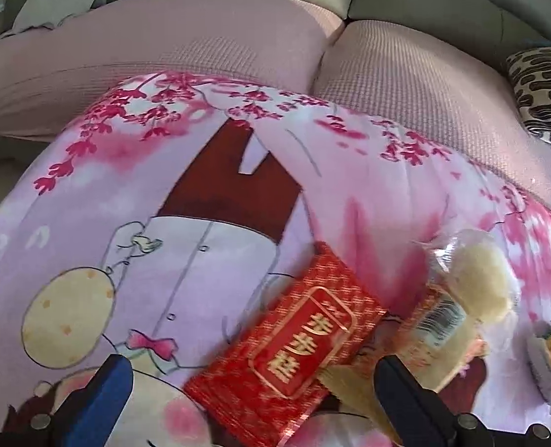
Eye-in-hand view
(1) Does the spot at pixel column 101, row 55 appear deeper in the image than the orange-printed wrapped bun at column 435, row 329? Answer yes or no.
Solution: yes
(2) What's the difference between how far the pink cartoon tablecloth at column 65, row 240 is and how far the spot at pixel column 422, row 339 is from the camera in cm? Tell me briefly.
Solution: By about 3 cm.
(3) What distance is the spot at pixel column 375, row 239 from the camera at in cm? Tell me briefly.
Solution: Somewhere near 20 cm.
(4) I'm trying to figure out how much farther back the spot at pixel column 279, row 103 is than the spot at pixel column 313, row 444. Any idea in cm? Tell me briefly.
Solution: About 15 cm further away.
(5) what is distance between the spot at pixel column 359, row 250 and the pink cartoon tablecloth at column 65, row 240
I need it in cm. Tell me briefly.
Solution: Best guess: 19 cm.
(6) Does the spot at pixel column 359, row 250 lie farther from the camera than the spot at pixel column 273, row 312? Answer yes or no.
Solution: yes
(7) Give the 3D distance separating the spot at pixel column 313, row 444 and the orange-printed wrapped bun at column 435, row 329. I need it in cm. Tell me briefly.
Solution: The distance is about 9 cm.
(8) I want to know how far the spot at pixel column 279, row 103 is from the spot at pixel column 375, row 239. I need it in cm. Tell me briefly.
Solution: ~16 cm
